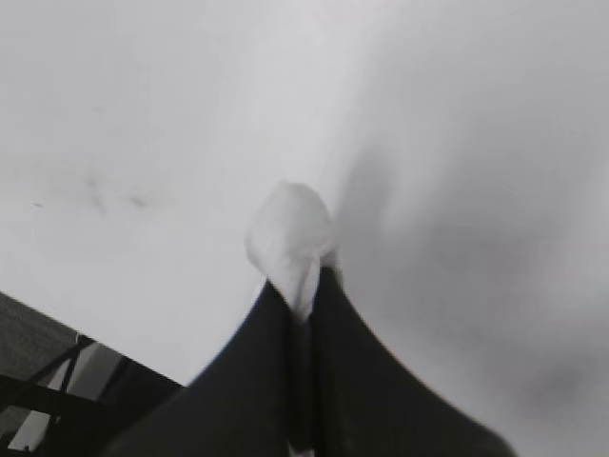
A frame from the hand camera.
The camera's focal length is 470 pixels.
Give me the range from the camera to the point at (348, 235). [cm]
17.2 cm
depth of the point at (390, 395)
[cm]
6.8 cm
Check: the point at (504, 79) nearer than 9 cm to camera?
No
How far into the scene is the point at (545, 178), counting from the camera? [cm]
15.0 cm
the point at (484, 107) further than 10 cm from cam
Yes
